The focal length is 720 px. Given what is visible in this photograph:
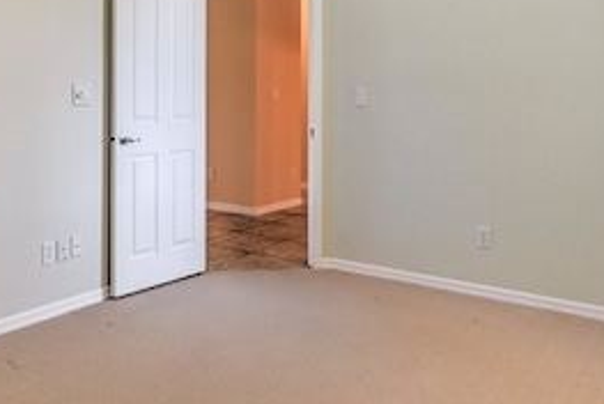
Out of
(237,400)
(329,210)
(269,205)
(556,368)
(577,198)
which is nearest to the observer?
(237,400)

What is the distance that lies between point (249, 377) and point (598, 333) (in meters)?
1.82

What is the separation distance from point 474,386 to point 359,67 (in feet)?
7.11

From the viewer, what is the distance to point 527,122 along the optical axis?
13.7 feet

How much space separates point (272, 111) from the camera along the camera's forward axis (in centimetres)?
677

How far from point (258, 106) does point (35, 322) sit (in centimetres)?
346

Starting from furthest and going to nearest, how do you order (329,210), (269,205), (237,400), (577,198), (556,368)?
(269,205)
(329,210)
(577,198)
(556,368)
(237,400)

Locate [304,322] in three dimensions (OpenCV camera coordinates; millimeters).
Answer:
(-9, 587, 3791)

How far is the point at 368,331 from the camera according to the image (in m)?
3.70

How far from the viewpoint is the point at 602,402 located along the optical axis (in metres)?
3.07

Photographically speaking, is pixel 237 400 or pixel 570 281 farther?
pixel 570 281

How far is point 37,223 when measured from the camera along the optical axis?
11.5 feet

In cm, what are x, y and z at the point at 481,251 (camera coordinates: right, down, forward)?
(99, 25, 440)

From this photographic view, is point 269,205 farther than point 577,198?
Yes

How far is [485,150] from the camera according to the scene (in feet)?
14.1

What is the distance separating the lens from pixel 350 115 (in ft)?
15.3

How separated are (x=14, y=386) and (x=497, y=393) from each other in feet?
6.19

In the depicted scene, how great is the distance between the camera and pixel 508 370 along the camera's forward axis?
334cm

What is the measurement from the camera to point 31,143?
11.2 ft

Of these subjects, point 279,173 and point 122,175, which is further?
point 279,173

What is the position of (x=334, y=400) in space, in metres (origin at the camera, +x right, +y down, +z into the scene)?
(0.10, 0.73, 2.91)

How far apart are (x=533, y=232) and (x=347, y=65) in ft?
4.76

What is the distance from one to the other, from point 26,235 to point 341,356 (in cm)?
160
